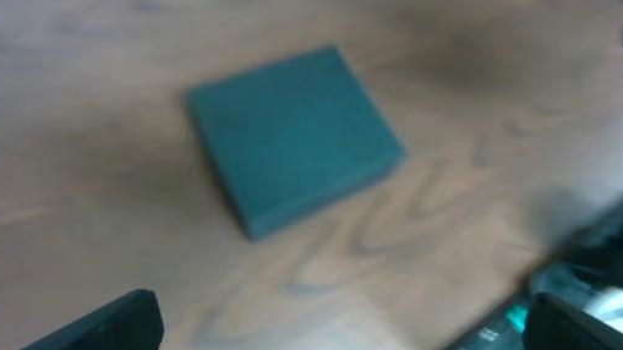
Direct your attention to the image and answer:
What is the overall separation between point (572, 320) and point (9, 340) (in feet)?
1.701

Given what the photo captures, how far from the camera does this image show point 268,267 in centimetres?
48.5

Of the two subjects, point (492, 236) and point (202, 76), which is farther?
point (202, 76)

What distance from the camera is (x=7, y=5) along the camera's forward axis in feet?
1.901

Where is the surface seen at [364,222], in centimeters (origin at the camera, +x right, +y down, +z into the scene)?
(7.0, 6.2, 52.4)

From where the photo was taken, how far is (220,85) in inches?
18.85

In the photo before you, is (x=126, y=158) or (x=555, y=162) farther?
(x=555, y=162)

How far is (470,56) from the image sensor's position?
2.190ft

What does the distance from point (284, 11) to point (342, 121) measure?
10.84 inches

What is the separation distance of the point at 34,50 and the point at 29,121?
0.110 meters

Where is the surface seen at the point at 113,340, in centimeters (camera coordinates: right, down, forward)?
(-3.9, 3.3, 8.1)

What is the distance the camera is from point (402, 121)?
0.594 meters

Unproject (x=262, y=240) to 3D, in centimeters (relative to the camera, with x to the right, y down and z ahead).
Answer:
(-5.9, 8.0, 49.6)

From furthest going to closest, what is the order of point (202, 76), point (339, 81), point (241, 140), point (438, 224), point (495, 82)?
point (495, 82) > point (202, 76) > point (438, 224) > point (339, 81) > point (241, 140)

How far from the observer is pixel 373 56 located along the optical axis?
637mm

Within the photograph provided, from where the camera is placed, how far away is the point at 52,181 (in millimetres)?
491

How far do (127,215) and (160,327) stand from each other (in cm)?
42.4

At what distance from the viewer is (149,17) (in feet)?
1.987

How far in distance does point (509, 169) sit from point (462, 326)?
0.824 feet

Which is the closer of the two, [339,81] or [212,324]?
[212,324]

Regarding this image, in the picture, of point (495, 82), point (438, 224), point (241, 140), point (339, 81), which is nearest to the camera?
point (241, 140)

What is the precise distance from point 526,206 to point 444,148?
0.148 metres

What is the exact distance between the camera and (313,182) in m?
0.441
